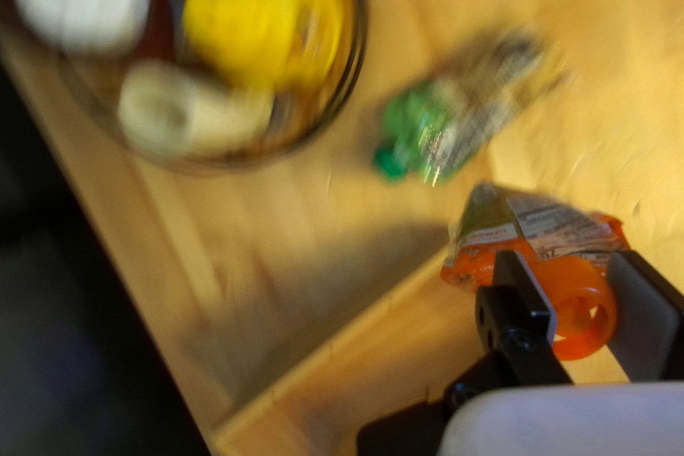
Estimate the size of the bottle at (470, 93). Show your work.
Actual size ≈ 14.5 cm
Endpoints: (382, 173), (534, 37)
Size in the image = √((534 − 382)² + (173 − 37)²) = 204 px
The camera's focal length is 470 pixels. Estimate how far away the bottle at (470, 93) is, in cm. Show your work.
Distance = focal length × actual size / size in the image = 470 × 14.5 / 204 = 33.4 cm
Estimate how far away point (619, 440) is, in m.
0.071
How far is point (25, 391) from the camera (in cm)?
51.7
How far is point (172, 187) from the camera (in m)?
0.434
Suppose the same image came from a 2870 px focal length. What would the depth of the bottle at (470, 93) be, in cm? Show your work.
Distance = focal length × actual size / size in the image = 2870 × 14.5 / 204 = 204.0 cm
